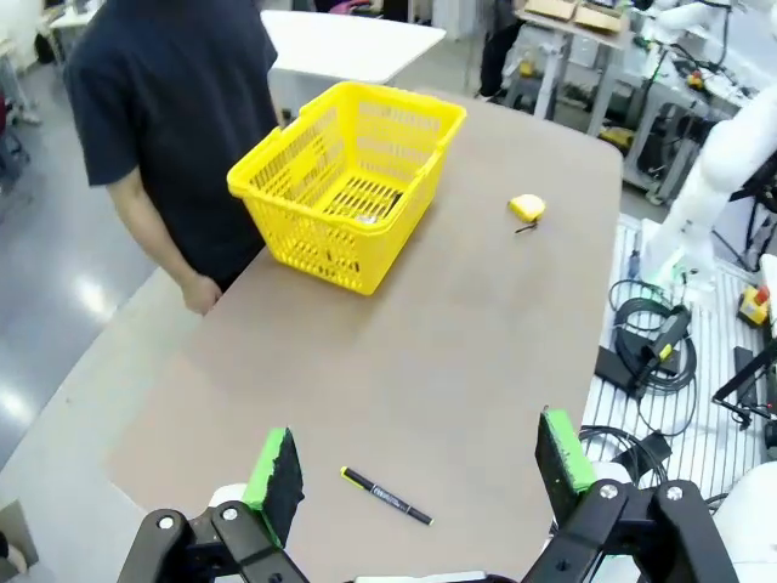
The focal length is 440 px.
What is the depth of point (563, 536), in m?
0.077
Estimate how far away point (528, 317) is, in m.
0.685
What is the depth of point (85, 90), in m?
0.518
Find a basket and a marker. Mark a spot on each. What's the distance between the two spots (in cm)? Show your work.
Basket: at (335, 188), depth ~ 84.8 cm
Marker: at (346, 473), depth ~ 52.8 cm
Offset in the image plane ~ 44.0 cm
Depth offset = 84.8 - 52.8 = 32.0 cm
Total distance = sqrt(offset in the image plane**2 + depth offset**2) = sqrt(44.0**2 + 32.0**2) = 54.4 cm
